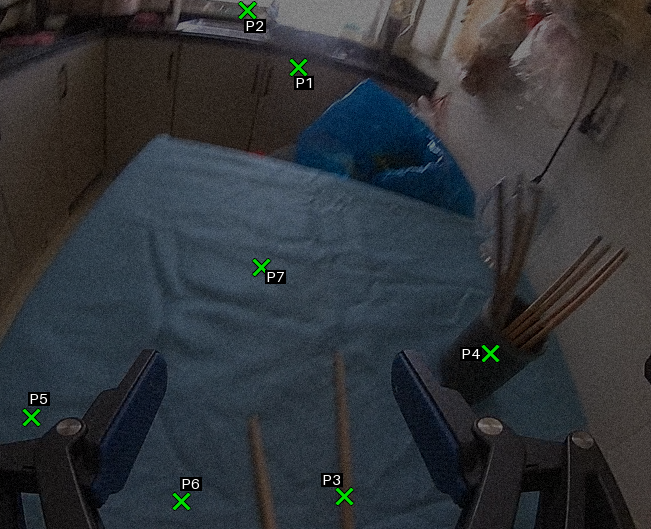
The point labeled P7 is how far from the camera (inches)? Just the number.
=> 15.3
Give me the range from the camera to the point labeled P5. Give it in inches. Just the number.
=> 7.1
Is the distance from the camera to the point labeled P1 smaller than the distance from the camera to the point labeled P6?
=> no
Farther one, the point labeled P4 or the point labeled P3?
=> point labeled P4
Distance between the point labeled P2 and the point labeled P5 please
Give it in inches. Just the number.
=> 81.9
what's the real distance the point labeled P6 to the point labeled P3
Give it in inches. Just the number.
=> 4.9
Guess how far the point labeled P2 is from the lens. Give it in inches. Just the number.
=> 61.3
